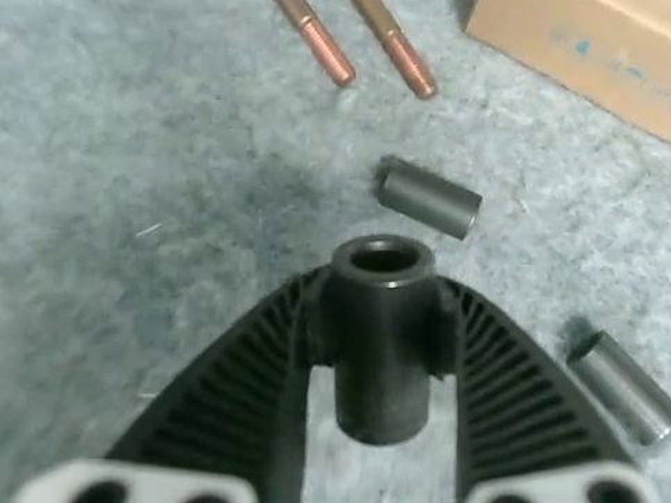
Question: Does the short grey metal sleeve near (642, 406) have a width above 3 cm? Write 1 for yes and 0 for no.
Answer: 0

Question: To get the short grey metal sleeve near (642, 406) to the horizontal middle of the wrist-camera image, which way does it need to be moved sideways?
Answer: left

